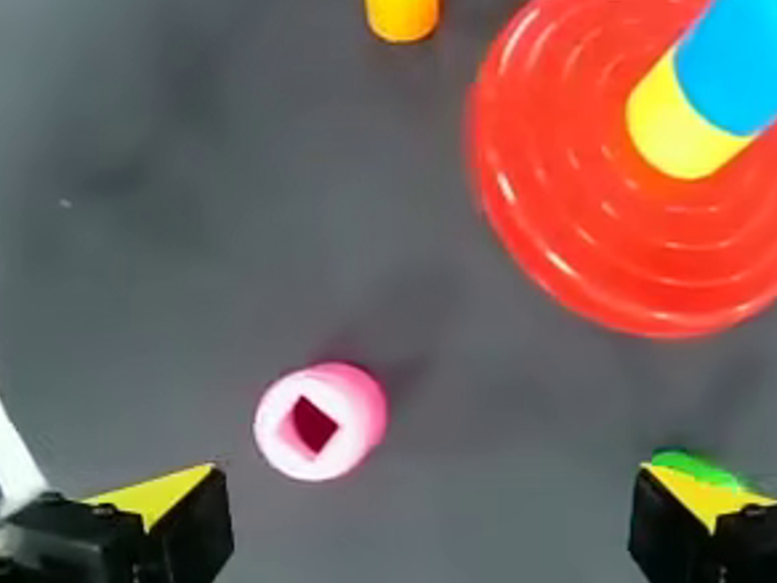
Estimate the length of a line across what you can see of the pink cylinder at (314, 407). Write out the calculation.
Actual size: about 3.6 cm
Opposite edges: (296, 371), (347, 473)
Size in pixels = sqrt((347 - 296)^2 + (473 - 371)^2) = 114 px
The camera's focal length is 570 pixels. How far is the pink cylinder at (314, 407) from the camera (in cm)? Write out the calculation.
Distance = focal length * actual size / size in pixels = 570 * 3.6 / 114 = 18.0 cm
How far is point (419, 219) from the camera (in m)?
0.233
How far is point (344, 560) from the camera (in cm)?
21.4
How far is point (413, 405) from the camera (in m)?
0.223
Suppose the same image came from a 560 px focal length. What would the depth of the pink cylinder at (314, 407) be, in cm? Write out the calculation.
Distance = focal length * actual size / size in pixels = 560 * 3.6 / 114 = 17.7 cm
